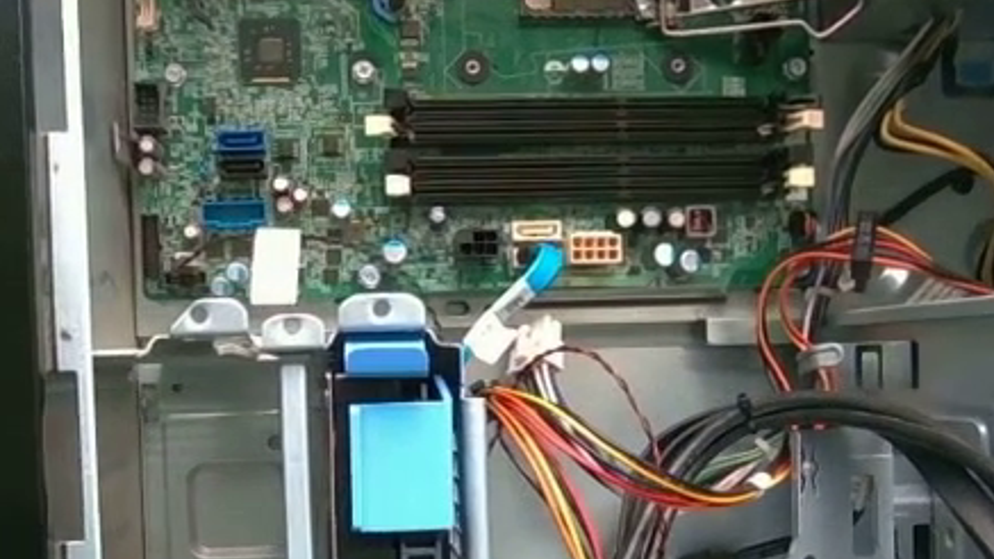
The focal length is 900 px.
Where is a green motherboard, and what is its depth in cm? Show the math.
Location: (401, 60)
Opposite edges: (135, 67), (808, 67)
Apparent size = 808 - 135 = 673 px
Real size ≈ 24.1 cm
Depth = focal length × real size / apparent size = 900 × 24.1 / 673 = 32.2 cm
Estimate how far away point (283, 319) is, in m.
0.18
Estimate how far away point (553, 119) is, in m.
0.32
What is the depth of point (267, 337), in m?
0.18
